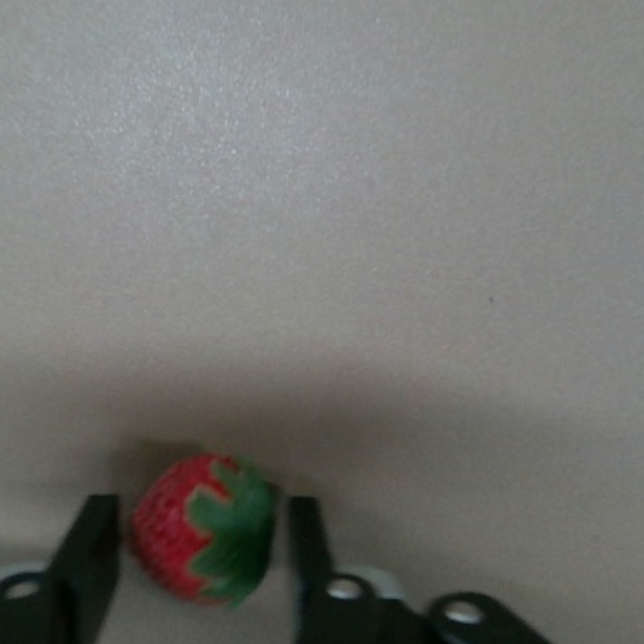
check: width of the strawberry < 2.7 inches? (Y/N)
Y
